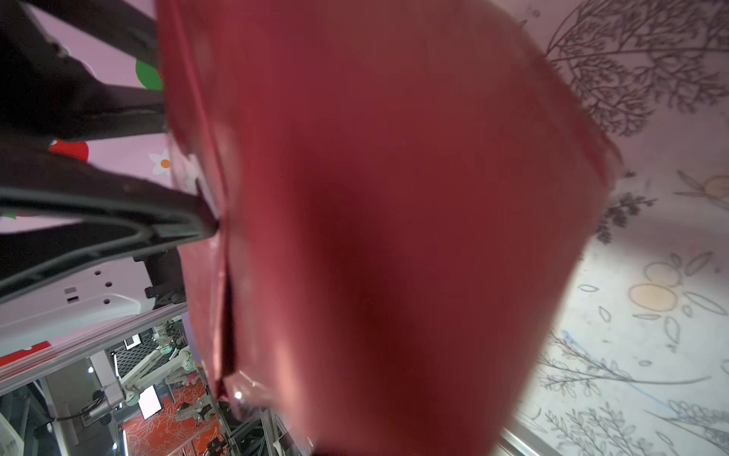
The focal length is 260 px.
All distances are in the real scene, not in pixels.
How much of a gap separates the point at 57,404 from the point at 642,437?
3.319 feet

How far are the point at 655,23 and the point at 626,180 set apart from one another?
0.162 feet

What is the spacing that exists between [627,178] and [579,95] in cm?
3.6

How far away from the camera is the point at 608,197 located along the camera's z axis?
10.5 cm

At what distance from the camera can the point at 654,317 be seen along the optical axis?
0.343 feet

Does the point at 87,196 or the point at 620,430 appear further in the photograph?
the point at 620,430

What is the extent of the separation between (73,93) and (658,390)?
0.252 metres

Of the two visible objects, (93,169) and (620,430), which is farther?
(620,430)

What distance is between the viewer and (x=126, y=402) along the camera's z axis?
70.3cm

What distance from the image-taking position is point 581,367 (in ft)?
0.422

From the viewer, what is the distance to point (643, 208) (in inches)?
3.88

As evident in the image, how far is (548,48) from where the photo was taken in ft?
0.347

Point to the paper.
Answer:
(394, 198)

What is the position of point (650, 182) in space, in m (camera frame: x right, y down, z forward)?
(0.108, -0.014, 0.095)

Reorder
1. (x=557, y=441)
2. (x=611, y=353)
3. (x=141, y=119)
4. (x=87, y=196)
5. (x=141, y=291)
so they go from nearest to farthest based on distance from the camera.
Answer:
1. (x=87, y=196)
2. (x=141, y=119)
3. (x=611, y=353)
4. (x=557, y=441)
5. (x=141, y=291)

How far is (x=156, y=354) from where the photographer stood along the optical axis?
109.3 cm

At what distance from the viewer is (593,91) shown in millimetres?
100

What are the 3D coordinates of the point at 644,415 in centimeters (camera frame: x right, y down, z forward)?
(12.9, 8.2, 11.6)
